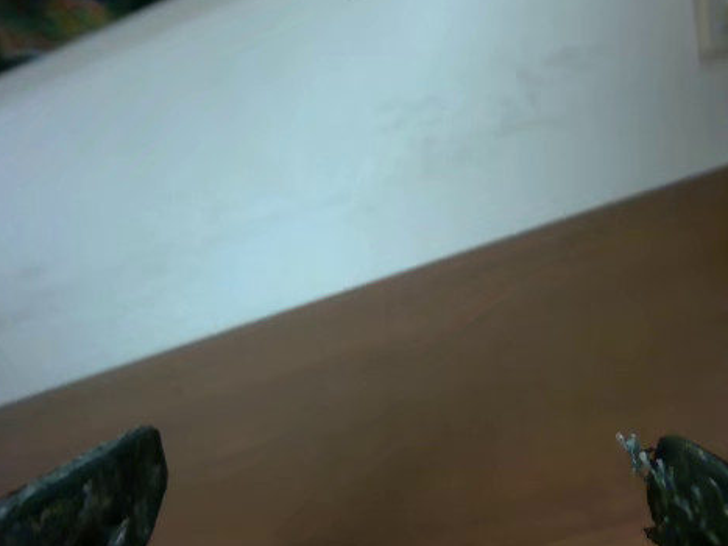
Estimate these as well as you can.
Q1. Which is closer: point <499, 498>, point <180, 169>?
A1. Point <499, 498>.

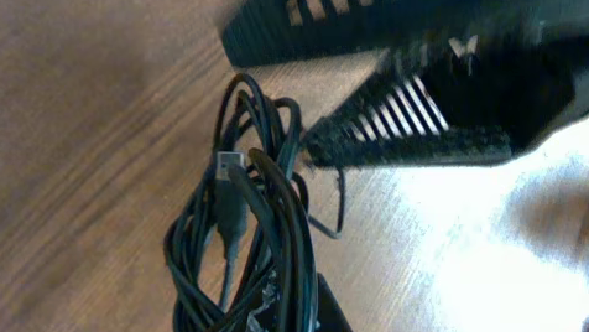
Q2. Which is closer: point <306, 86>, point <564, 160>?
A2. Point <306, 86>.

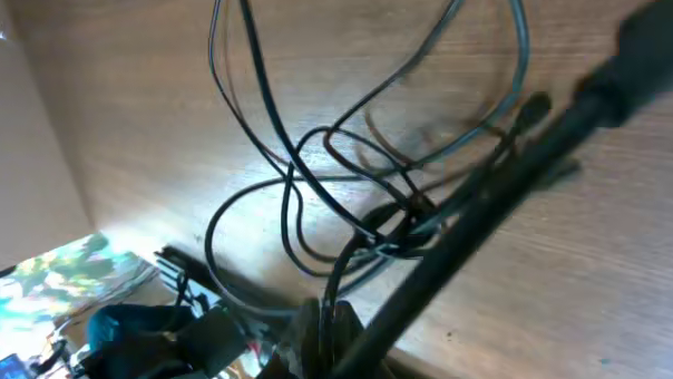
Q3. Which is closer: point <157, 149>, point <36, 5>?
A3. Point <157, 149>.

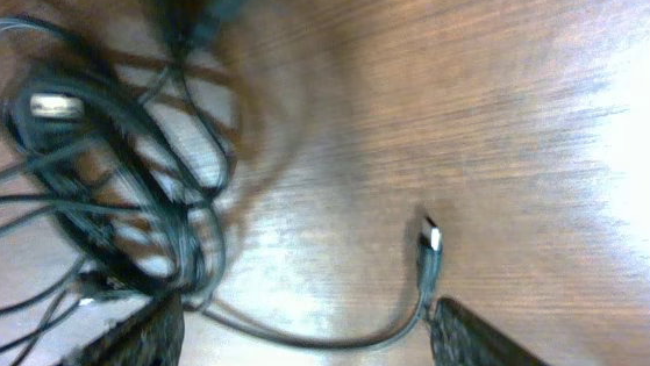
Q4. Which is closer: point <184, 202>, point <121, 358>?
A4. Point <121, 358>.

